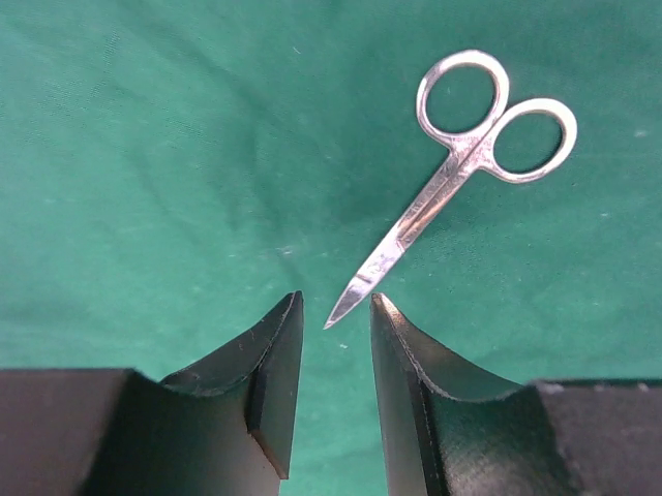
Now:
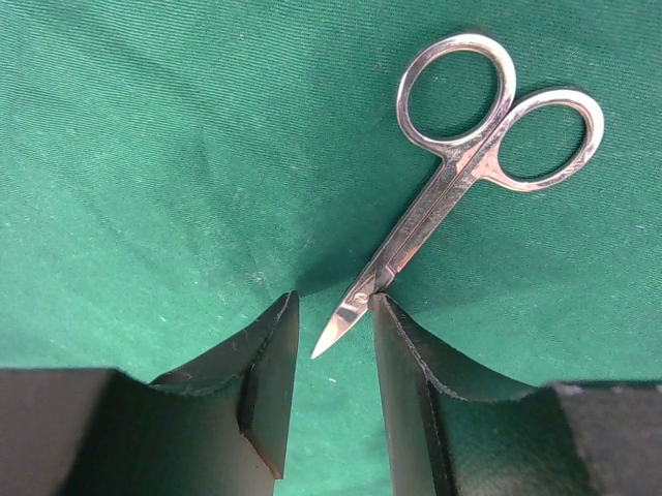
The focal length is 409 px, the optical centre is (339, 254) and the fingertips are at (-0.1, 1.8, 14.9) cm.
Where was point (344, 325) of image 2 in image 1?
[356, 298]
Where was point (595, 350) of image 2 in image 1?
[568, 319]
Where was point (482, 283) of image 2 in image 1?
[477, 259]
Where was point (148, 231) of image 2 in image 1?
[195, 209]
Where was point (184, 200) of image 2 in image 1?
[231, 183]
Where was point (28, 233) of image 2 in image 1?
[87, 208]
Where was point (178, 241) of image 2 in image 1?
[220, 218]
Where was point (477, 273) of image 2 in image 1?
[473, 250]
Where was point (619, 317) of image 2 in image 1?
[586, 291]
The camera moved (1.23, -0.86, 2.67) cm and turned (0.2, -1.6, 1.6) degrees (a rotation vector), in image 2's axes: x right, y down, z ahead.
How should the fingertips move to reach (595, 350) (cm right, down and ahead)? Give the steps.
Same point in image 1: (568, 319)
Lens distortion: small
With the camera's turn undone = (568, 319) rotated by (-0.2, 1.6, -1.6) degrees = (585, 315)
Disparity in y = 315 - 350 = -35 px
Pixels from centre = 315 - 254 = 61 px
Depth = (focal length · move down - pixels from centre · move ahead) / disparity = (409 · (-0.86) - 61 · 2.67) / (-35) = (-351.74 - 162.87) / (-35) = -514.61 / (-35) = 14.7 cm
Right of the camera ≈ 9.4 cm
Down from the camera ≈ 3.5 cm
From the fingertips = (right, down, depth) - fingertips = (9.4, 3.5, 14.7) - (-0.1, 1.8, 14.9) = (9.5, 1.7, -0.2) cm
Is that point where the fingertips would close? no
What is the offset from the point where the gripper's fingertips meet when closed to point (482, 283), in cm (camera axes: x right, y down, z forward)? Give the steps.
Same point in image 1: (477, 259)
Lens distortion: small
With the camera's turn undone = (477, 259) rotated by (-0.2, 1.6, -1.6) degrees = (490, 256)
Disparity in y = 256 - 283 = -27 px
Pixels from centre = 256 - 254 = 2 px
Depth = (focal length · move down - pixels from centre · move ahead) / disparity = (409 · (-0.86) - 2 · 2.67) / (-27) = (-351.74 - 5.34) / (-27) = -357.08 / (-27) = 13.2 cm
Right of the camera = (x - centre x) · depth / focal length = (482 - 339) · 13.2 / 409 = 4.6 cm
Down from the camera = (y - centre y) · depth / focal length = (283 - 254) · 13.2 / 409 = 0.9 cm
From the fingertips = (right, down, depth) - fingertips = (4.6, 0.9, 13.2) - (-0.1, 1.8, 14.9) = (4.7, -0.9, -1.7) cm
Is that point where the fingertips would close? no
